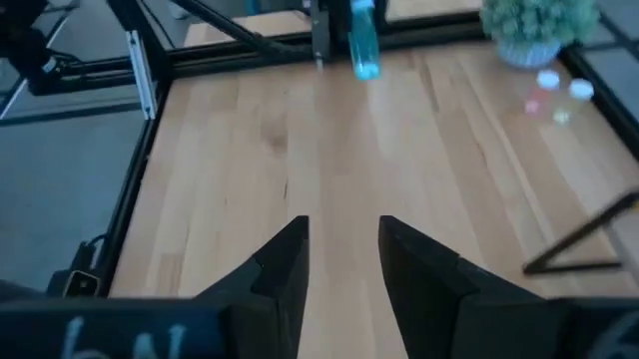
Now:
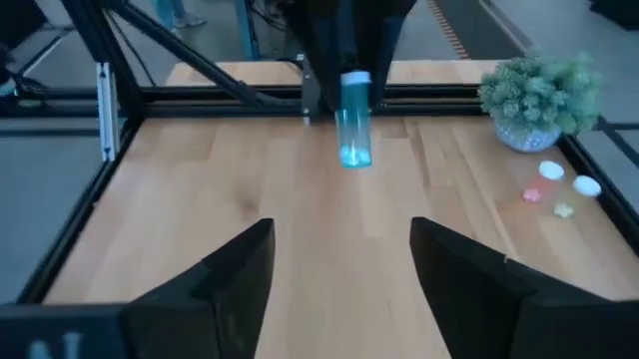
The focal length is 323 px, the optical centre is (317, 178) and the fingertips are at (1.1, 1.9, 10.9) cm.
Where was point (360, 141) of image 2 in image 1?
[371, 57]
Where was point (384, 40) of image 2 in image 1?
out of view
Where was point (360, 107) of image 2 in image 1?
[369, 28]
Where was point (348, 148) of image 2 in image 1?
[361, 64]
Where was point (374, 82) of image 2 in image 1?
[378, 6]
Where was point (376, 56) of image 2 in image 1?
out of view
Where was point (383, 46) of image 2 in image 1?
out of view
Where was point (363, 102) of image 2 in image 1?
[371, 24]
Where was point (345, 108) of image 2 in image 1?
[356, 29]
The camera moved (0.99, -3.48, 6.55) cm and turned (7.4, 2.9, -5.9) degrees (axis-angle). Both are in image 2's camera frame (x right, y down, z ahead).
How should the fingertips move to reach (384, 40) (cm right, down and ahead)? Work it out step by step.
In image 1: out of view, so can't triangulate
Depth: about 19.5 cm
Right of the camera = (x - centre x) * depth / focal length = (384 - 317) * 19.5 / 323 = 4.0 cm
Down from the camera = (y - centre y) * depth / focal length = (40 - 178) * 19.5 / 323 = -8.3 cm
Offset = (right, down, depth) - fingertips = (4.0, -8.3, 19.5) - (1.1, 1.9, 10.9) = (2.9, -10.2, 8.6) cm
Between the fingers? no
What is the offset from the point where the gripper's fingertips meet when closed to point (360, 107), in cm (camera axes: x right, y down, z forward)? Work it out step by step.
In image 1: (369, 28)
Lens distortion: small
With the camera's turn undone = (369, 28) rotated by (-7.4, -2.9, 5.9) degrees = (362, 82)
Disparity in y = 82 - 107 = -25 px
Pixels from centre = 82 - 178 = -96 px
Depth = (focal length * move down - pixels from centre * move ahead) / disparity = (323 * (-3.48) - (-96) * 6.55) / (-25) = (-1124.04 - (-628.8)) / (-25) = -495.24 / (-25) = 19.8 cm
Right of the camera = (x - centre x) * depth / focal length = (360 - 317) * 19.8 / 323 = 2.6 cm
Down from the camera = (y - centre y) * depth / focal length = (107 - 178) * 19.8 / 323 = -4.4 cm
Offset = (right, down, depth) - fingertips = (2.6, -4.4, 19.8) - (1.1, 1.9, 10.9) = (1.5, -6.3, 8.9) cm
Between the fingers? no
